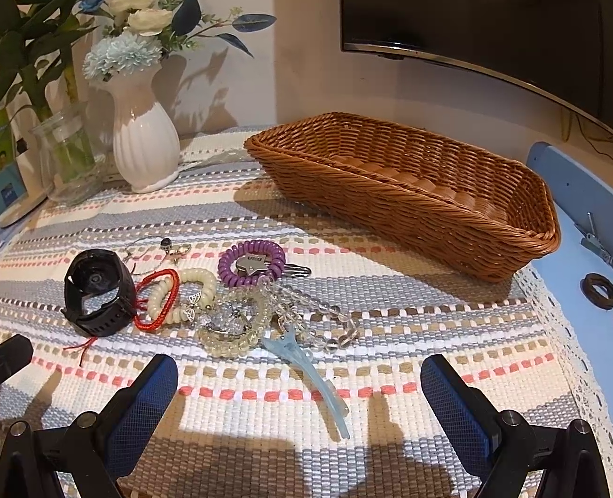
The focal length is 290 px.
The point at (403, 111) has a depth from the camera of 16in.
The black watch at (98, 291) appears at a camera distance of 8in.
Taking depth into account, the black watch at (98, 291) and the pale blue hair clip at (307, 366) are 7in apart.
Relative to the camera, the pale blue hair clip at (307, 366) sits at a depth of 6in.
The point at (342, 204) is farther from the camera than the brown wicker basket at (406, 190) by 3in.
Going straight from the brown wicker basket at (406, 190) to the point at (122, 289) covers 8in.
